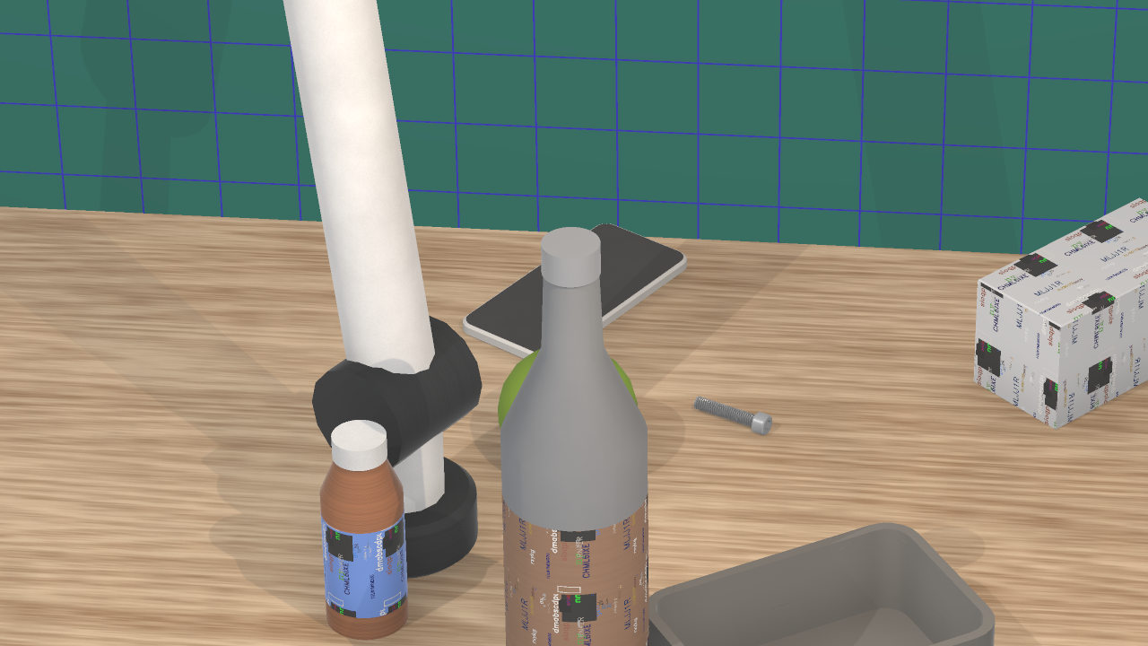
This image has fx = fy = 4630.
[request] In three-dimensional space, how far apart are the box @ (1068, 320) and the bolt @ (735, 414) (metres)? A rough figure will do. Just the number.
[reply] 0.2
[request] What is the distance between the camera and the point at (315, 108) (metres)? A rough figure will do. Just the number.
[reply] 2.5
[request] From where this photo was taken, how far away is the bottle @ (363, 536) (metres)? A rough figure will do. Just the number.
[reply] 2.5
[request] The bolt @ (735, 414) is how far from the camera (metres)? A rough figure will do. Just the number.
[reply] 2.7
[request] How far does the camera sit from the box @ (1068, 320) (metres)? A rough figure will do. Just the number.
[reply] 2.7
